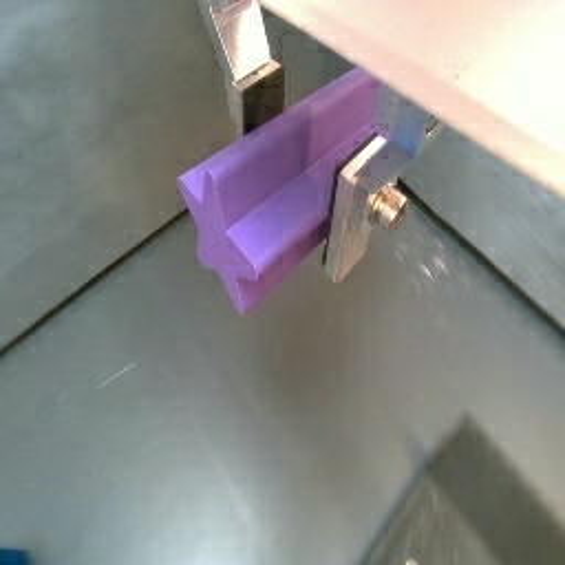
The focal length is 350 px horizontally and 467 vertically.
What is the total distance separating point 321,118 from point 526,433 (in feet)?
0.767

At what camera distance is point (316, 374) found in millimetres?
262

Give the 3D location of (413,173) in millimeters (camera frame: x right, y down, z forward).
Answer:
(131, -80, 327)

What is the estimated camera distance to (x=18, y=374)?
26.0 centimetres

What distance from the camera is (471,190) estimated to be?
30.1 cm

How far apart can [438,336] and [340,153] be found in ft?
0.601

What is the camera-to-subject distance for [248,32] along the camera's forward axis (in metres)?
0.133

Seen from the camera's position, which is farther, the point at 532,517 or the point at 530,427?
the point at 530,427

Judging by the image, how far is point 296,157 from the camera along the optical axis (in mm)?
131

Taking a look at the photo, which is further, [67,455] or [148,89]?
[148,89]

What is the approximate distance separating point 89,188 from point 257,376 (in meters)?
0.176

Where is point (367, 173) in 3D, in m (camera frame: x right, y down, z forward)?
(0.029, -0.026, 0.107)

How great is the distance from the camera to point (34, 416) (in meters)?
0.247

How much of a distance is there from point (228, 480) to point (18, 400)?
162mm

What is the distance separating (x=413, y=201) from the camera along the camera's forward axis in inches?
13.18

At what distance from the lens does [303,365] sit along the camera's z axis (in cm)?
26.5

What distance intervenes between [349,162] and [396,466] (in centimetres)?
18.4

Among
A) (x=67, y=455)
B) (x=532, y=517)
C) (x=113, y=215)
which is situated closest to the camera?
(x=532, y=517)

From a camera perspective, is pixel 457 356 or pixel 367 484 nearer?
pixel 367 484

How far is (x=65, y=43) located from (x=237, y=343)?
0.215 meters

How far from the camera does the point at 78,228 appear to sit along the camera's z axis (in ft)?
0.909

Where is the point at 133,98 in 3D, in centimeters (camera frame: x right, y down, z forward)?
(-11.8, -11.7, 28.5)

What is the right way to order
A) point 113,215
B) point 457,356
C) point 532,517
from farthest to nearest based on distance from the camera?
point 113,215 > point 457,356 > point 532,517
